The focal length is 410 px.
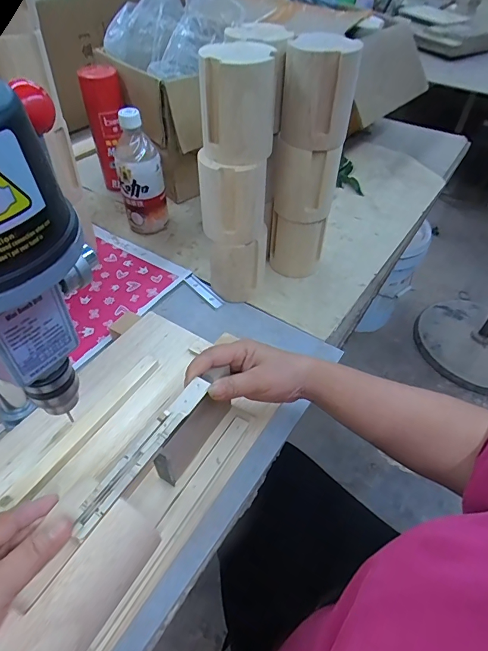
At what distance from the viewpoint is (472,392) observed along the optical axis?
1.333 metres

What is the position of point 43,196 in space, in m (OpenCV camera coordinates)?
(-0.085, -0.055, 0.173)

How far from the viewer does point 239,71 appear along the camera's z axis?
38.0 cm

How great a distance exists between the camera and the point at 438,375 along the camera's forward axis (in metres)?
1.374

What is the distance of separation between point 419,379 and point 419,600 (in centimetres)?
128.8

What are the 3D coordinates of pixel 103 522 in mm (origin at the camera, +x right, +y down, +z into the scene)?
(-95, 133, 274)

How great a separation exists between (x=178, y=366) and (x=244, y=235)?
182 mm

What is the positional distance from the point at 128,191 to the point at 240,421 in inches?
16.44

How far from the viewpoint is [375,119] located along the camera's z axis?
1.028 meters

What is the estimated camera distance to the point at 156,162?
2.017 feet

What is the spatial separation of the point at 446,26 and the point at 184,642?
6.987 ft

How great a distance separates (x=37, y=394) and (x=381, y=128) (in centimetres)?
103.2

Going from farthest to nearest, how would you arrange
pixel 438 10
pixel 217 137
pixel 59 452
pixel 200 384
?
1. pixel 438 10
2. pixel 217 137
3. pixel 59 452
4. pixel 200 384

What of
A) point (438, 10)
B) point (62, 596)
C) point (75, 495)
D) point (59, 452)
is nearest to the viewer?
point (62, 596)

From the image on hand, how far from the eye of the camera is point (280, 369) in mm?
365

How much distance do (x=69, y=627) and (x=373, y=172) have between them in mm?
831

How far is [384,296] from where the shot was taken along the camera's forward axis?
1.331 meters

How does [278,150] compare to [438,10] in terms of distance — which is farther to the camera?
[438,10]

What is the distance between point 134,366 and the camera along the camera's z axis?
46.3 cm

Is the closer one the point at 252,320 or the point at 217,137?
the point at 217,137

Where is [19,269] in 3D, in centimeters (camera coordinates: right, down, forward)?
(-9.4, -2.3, 17.0)

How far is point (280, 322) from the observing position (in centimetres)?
56.4

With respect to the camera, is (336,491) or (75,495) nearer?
(75,495)
